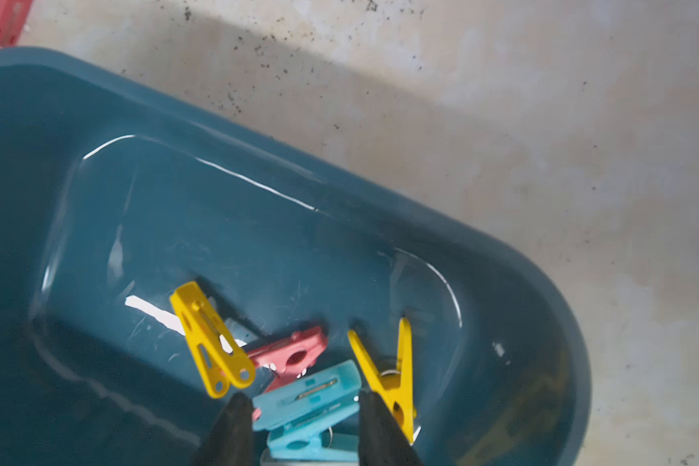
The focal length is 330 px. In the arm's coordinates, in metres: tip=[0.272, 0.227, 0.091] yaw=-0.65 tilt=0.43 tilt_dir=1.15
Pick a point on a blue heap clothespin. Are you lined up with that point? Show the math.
Blue heap clothespin: pixel (332, 382)
Going straight down, the gripper lands at: (325, 303)
Offset right in the picture ≈ 0.005 m
Offset up in the picture ≈ -0.034 m
Picture right, in the arm's axes = (cos(yaw), sin(yaw)) = (cos(-0.65), sin(-0.65)) = (0.796, -0.605)
Picture up, in the arm's axes = (-sin(yaw), cos(yaw)) = (0.605, 0.796)
Move = offset right × picture right + offset up × picture up = 0.005 × (0.796, -0.605) + (-0.034) × (0.605, 0.796) = (-0.017, -0.030) m
Goal = tip + move = (0.272, 0.227) + (-0.017, -0.030) = (0.255, 0.197) m
Distance to move = √((-0.017)² + (-0.030)²) = 0.034 m
Lined up (within 0.02 m)? 0.034 ≥ 0.02, so no
